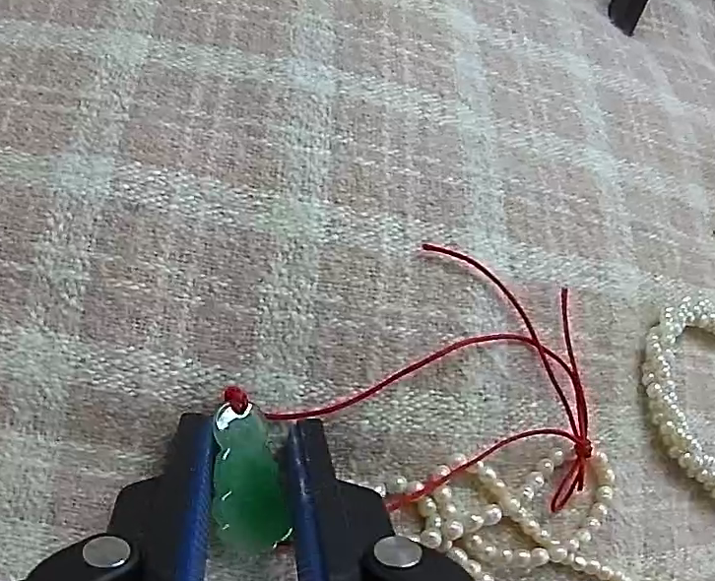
Query: how far apart the surface at (x=682, y=247) and the green jade pendant seen at (x=248, y=493)
Result: 15.5 centimetres
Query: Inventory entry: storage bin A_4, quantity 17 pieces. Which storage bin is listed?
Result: The listed storage bin is A_4.
Query: The green jade pendant seen at (x=248, y=493) is less than 20 centimetres from camera, true? (Y/N)
Result: Y
Query: So which is further, the surface at (x=529, y=247) or the surface at (x=682, y=247)?
Result: the surface at (x=682, y=247)
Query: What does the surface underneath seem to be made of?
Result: Woven fabric
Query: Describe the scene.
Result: A gripper with dark jaws is positioned around a green pendant on a red cord. Strands of pearly white beads lie nearby on a pale plaid cloth. A small dark object is partly visible at the top right edge.
Query: Report the depth value at the surface at (x=28, y=113).
Result: 12.1 centimetres
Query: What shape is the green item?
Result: Elongated, with wavy edges and a narrower top
